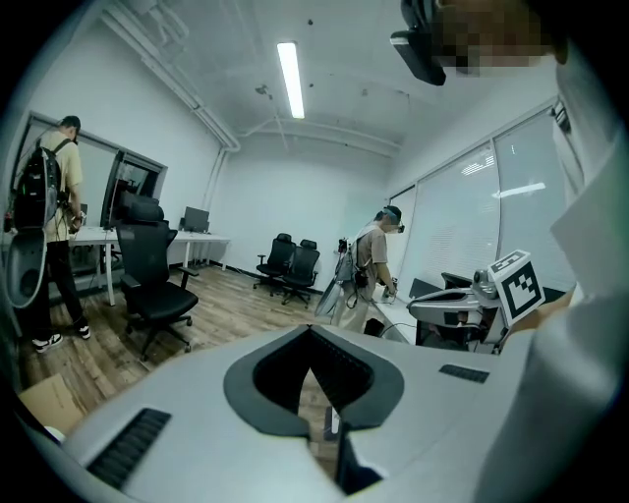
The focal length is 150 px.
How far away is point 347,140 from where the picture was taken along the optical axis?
288.6 cm

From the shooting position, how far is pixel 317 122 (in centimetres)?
266.1

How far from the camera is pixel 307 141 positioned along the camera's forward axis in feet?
10.169

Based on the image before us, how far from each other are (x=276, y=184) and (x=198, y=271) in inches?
102.64

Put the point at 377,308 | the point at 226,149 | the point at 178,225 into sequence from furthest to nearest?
1. the point at 226,149
2. the point at 178,225
3. the point at 377,308

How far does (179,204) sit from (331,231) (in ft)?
10.372

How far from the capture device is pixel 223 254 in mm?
3344

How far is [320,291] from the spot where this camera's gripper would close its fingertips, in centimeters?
327.4

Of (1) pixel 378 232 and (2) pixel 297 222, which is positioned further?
(2) pixel 297 222

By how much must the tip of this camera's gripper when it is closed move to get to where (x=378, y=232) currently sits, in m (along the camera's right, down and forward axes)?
(0.536, -0.232, 1.077)

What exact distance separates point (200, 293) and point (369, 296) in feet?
7.802

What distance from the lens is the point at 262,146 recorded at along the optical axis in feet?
10.247

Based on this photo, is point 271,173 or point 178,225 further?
point 271,173

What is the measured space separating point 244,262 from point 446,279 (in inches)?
141.67

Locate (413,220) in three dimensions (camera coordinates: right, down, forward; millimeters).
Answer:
(1467, -491, 1942)

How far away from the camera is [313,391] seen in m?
0.968

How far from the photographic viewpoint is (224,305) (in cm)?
189.3

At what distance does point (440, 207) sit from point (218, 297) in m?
3.301

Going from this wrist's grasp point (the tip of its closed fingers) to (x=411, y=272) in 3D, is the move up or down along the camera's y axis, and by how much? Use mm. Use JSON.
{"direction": "down", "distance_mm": 198}

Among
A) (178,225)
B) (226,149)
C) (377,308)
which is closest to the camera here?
(377,308)

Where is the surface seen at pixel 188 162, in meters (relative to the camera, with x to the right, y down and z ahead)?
(-2.442, -1.769, 2.095)

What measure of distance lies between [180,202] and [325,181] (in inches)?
120.53

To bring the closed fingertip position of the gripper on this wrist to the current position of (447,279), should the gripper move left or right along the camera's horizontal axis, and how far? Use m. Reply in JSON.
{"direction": "right", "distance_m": 0.477}

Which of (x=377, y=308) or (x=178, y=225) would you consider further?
(x=178, y=225)

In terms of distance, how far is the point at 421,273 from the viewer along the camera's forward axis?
61.52 inches

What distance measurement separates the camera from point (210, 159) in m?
2.655

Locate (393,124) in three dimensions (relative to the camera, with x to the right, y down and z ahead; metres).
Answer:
(1.592, -2.602, 2.210)
